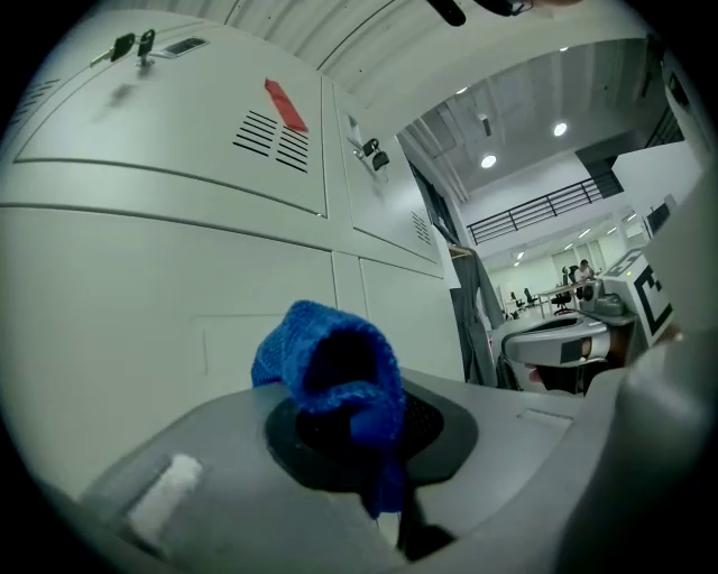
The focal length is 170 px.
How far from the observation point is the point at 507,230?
4.45 metres

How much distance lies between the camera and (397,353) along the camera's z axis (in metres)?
0.16

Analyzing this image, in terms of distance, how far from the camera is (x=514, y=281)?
4.72 metres

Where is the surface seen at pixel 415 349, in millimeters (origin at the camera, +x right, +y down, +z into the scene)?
(65, 77, 189)

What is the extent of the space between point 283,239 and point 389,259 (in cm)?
12.4

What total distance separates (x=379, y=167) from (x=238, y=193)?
170 mm

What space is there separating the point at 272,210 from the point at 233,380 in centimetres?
10.2

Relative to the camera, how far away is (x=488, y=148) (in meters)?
3.31

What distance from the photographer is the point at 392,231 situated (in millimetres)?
220

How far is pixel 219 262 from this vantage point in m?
0.07

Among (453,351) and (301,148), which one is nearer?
(301,148)

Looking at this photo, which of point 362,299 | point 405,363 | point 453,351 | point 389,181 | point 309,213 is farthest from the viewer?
point 453,351

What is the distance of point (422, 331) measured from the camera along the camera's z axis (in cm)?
21.2

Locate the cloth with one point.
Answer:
(332, 363)

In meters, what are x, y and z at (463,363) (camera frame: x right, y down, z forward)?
(0.693, 0.537, 0.981)

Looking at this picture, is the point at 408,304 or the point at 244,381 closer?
the point at 244,381

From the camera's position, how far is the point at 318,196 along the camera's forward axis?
0.441 feet

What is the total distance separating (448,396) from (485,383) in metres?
1.23
